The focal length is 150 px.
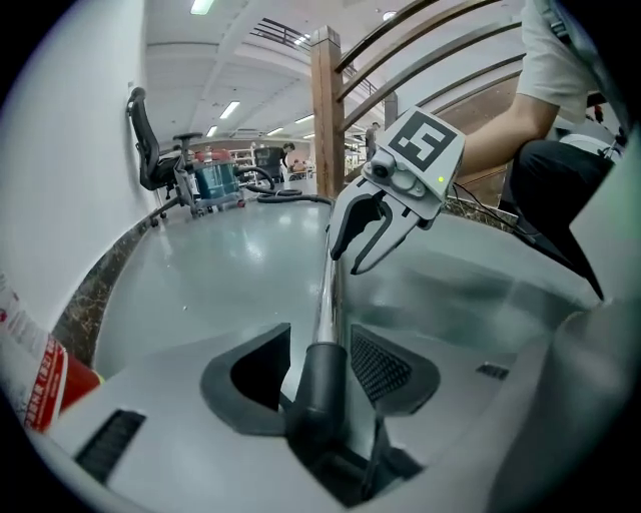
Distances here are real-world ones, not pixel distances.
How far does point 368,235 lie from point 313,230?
192 mm

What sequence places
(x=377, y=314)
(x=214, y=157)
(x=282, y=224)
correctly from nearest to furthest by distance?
(x=377, y=314)
(x=282, y=224)
(x=214, y=157)

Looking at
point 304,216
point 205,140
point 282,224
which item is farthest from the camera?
point 205,140

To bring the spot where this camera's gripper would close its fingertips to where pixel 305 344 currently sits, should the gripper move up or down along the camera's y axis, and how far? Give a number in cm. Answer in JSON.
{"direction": "down", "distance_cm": 6.7}

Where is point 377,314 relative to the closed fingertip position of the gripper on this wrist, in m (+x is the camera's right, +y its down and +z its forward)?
(0.080, 0.042, 0.109)

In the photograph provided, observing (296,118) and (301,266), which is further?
(296,118)

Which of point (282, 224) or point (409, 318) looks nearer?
point (409, 318)

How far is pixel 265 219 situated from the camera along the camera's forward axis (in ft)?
2.31

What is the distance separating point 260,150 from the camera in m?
2.56

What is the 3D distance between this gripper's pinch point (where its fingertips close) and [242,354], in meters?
0.07

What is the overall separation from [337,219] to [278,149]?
11.164 feet

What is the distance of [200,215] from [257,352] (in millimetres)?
1257

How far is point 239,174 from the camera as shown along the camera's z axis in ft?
3.47

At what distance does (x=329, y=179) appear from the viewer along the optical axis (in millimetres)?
1049

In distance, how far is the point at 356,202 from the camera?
178mm

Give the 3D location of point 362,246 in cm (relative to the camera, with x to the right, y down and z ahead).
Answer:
(11.8, -1.9, 42.2)

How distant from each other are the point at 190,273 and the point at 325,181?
40.43 inches

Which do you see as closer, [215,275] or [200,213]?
[215,275]

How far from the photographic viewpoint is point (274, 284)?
292mm

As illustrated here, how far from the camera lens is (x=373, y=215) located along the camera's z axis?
212mm

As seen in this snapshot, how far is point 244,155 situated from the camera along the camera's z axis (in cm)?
469.5

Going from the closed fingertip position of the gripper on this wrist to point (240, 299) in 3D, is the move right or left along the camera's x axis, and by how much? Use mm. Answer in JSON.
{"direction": "left", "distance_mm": 155}

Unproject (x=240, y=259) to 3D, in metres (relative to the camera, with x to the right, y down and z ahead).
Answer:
(-0.217, 0.015, 0.382)

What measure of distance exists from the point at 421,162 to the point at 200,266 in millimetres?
505

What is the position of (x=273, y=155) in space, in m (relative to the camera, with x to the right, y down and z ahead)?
(-0.968, -2.031, 2.732)

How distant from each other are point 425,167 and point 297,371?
0.25 m

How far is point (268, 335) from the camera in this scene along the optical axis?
0.08 meters
